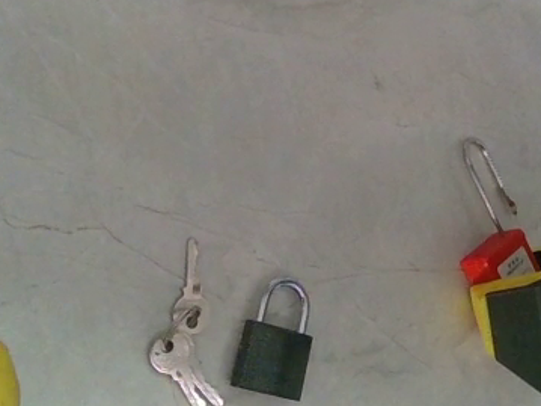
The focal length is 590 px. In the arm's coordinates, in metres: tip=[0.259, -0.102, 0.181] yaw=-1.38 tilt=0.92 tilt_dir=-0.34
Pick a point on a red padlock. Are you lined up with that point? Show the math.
Red padlock: at (505, 255)
Where the gripper would land if lowered vertically: (71, 349)
Error right in the image ≈ 0.219 m
Error up in the image ≈ 0.046 m
Image right, in the arm's axes = (cos(yaw), sin(yaw)) = (cos(-1.38), sin(-1.38)) = (0.190, -0.982)
Image up, in the arm's axes = (-sin(yaw), cos(yaw)) = (0.982, 0.190)
Move = error right × image right + error up × image up = 0.219 × (0.190, -0.982) + 0.046 × (0.982, 0.190) = (0.087, -0.206) m
New position = tip + move = (0.259, -0.102) + (0.087, -0.206) = (0.346, -0.308) m
Length of the move = √(0.087² + (-0.206)²) = 0.224 m
Lined up (within 0.02 m)? 0.224 ≥ 0.02, so no
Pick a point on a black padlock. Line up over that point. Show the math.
Black padlock: at (275, 353)
Where the gripper would land if lowered vertically: (71, 349)
Error right in the image ≈ 0.082 m
Error up in the image ≈ -0.003 m
Image right, in the arm's axes = (cos(yaw), sin(yaw)) = (cos(-1.38), sin(-1.38)) = (0.190, -0.982)
Image up, in the arm's axes = (-sin(yaw), cos(yaw)) = (0.982, 0.190)
Move = error right × image right + error up × image up = 0.082 × (0.190, -0.982) + (-0.003) × (0.982, 0.190) = (0.013, -0.081) m
New position = tip + move = (0.259, -0.102) + (0.013, -0.081) = (0.272, -0.183) m
Length of the move = √(0.013² + (-0.081)²) = 0.082 m
Lined up before the move (within 0.02 m)? 0.082 ≥ 0.02, so no
